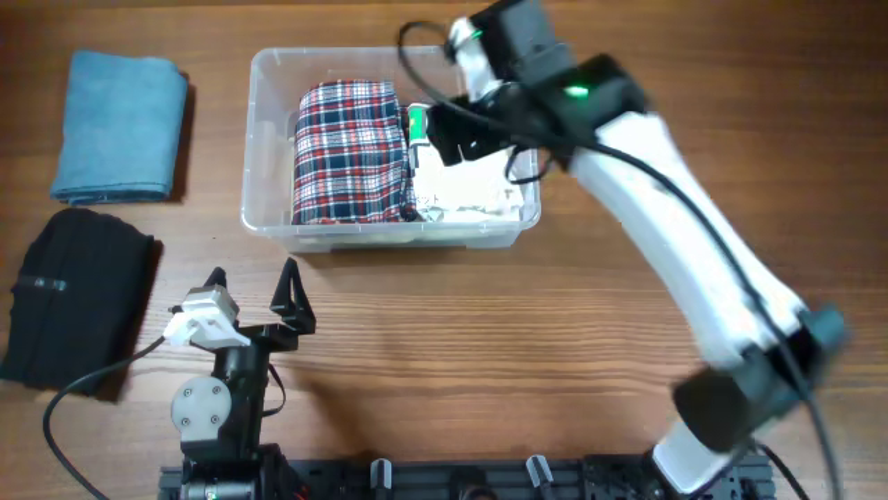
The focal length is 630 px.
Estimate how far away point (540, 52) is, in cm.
51.5
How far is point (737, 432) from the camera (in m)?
0.455
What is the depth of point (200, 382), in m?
0.597
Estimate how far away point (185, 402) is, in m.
0.590
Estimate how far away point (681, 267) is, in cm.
44.2
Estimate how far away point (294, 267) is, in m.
0.737
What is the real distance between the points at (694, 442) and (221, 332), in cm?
48.8
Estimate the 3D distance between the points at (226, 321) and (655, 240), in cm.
46.2
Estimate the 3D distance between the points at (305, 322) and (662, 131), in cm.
43.3
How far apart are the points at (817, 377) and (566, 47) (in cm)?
31.6
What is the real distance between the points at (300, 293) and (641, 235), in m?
0.411
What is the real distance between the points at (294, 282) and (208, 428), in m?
0.202
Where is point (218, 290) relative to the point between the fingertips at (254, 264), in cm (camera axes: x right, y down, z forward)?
-4.6, 3.2, 0.9
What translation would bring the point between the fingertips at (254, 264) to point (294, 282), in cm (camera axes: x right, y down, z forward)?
5.2, 2.0, -1.8
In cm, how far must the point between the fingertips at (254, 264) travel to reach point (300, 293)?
7.0
